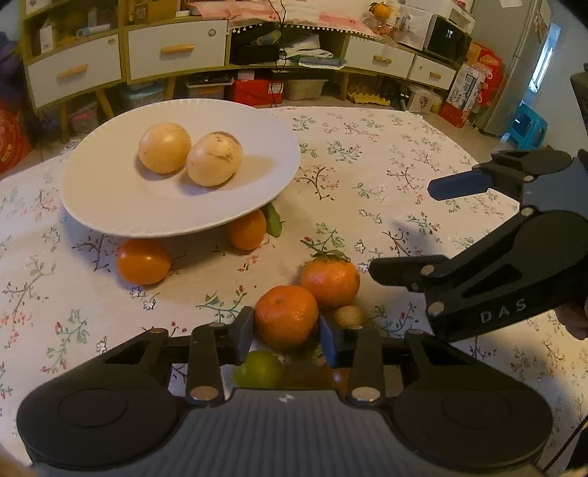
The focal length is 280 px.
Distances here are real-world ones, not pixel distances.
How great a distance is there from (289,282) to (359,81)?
57.57 inches

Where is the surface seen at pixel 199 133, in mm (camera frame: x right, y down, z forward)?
(-91, -123, 259)

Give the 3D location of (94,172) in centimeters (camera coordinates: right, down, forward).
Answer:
(-16.6, -6.9, 18.8)

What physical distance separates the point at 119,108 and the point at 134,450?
1209 millimetres

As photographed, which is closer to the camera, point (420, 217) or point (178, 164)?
point (178, 164)

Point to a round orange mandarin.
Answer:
(286, 316)

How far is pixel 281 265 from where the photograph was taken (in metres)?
0.196

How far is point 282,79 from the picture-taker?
0.993m

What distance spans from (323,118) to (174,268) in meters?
0.294

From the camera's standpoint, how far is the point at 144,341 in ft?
0.281

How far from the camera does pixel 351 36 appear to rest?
902 mm

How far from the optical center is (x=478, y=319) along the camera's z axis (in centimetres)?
8.0

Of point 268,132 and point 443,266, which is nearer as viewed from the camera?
point 443,266

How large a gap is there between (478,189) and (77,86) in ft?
3.640

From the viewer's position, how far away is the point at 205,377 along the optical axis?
68mm

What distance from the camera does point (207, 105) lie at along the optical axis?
264 mm

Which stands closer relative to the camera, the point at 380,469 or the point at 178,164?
the point at 380,469

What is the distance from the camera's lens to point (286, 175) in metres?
0.197
